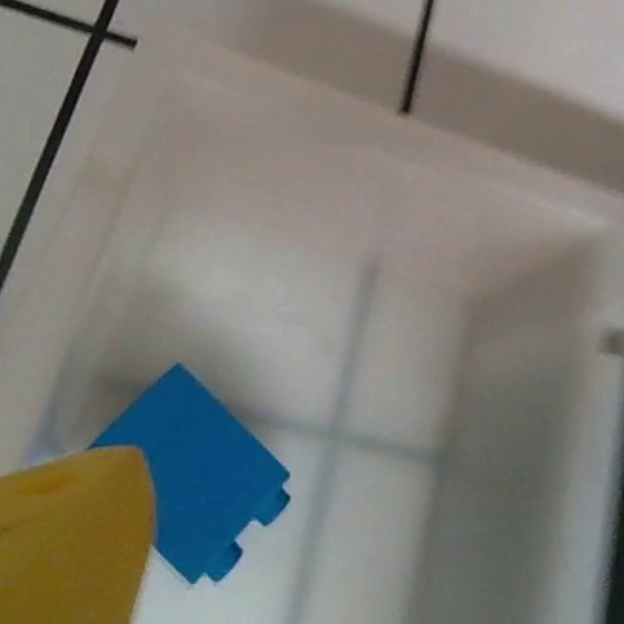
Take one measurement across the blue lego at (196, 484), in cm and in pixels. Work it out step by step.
True span ≈ 3.8 cm
Edge pixels: (124, 412), (241, 529)
Span in the image = √((241 − 124)² + (529 − 412)²) = 165 px
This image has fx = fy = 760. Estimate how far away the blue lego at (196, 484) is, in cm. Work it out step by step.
Depth = focal length × true span / span in the image = 760 × 3.8 / 165 = 17.5 cm
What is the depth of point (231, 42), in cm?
24.5
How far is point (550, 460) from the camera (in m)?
0.171
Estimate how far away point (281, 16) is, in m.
0.253
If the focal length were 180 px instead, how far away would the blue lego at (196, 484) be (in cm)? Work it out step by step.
Depth = focal length × true span / span in the image = 180 × 3.8 / 165 = 4.1 cm
